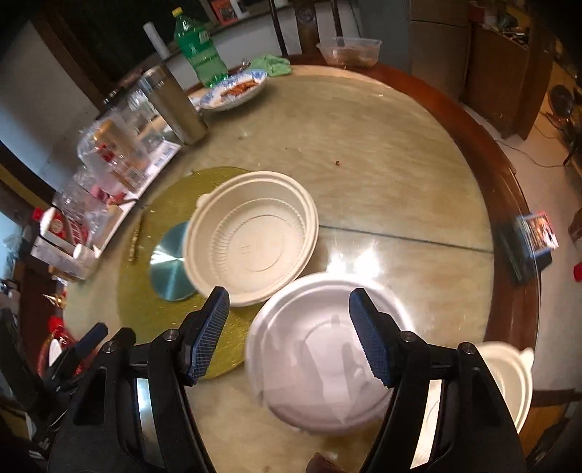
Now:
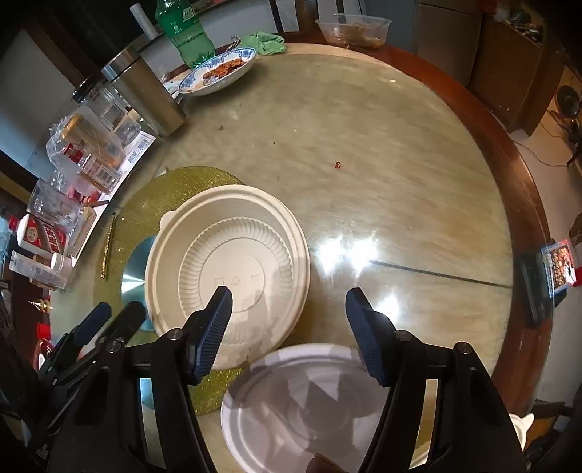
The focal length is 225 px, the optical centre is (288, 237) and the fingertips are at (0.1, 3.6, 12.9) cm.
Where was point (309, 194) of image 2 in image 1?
[316, 185]
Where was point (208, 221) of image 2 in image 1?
[237, 202]
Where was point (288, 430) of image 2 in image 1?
[300, 366]
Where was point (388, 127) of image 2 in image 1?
[379, 132]
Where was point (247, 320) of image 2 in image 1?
[267, 275]
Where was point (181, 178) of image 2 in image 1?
[208, 176]
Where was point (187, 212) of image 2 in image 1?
[220, 194]
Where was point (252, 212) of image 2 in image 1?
[275, 193]
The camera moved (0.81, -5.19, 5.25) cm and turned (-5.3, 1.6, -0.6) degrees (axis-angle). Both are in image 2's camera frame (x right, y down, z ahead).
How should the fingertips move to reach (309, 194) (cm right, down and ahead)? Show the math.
Match in image 1: (316, 185)
Lens distortion: small
Without the rotation = (316, 185) rotated by (5.3, -1.6, 0.6) degrees = (311, 163)
Shift in y = 163 - 194 = -31 px
Pixels from centre = 163 - 237 = -74 px
Depth = (focal length × move down - pixels from centre × move ahead) / shift = (225 × (-5.19) - (-74) × 5.25) / (-31) = (-1167.75 - (-388.5)) / (-31) = -779.25 / (-31) = 25.1 cm
Right of the camera ≈ 2.5 cm
Down from the camera ≈ -4.9 cm
Offset = (right, down, depth) - fingertips = (2.5, -4.9, 25.1) - (0.1, 3.6, 12.9) = (2.4, -8.5, 12.2) cm
Between the fingers? no
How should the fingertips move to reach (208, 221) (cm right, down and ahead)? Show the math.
Match in image 1: (237, 202)
Lens distortion: small
Without the rotation = (237, 202) rotated by (5.3, -1.6, 0.6) degrees = (230, 179)
Shift in y = 179 - 221 = -42 px
Pixels from centre = 179 - 237 = -58 px
Depth = (focal length × move down - pixels from centre × move ahead) / shift = (225 × (-5.19) - (-58) × 5.25) / (-42) = (-1167.75 - (-304.5)) / (-42) = -863.25 / (-42) = 20.6 cm
Right of the camera ≈ -7.6 cm
Down from the camera ≈ -1.5 cm
Offset = (right, down, depth) - fingertips = (-7.6, -1.5, 20.6) - (0.1, 3.6, 12.9) = (-7.7, -5.1, 7.7) cm
Between the fingers? no
